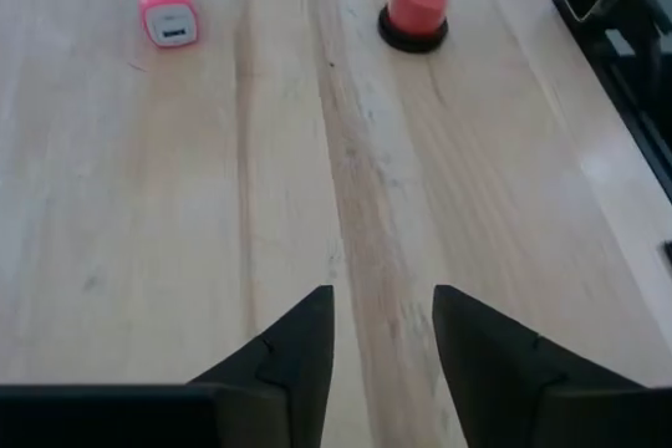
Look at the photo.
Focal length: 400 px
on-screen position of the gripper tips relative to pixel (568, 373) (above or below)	above
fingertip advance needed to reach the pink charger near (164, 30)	15cm
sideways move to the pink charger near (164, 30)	11cm to the left
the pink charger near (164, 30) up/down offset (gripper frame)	8cm up
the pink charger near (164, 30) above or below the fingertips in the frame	above
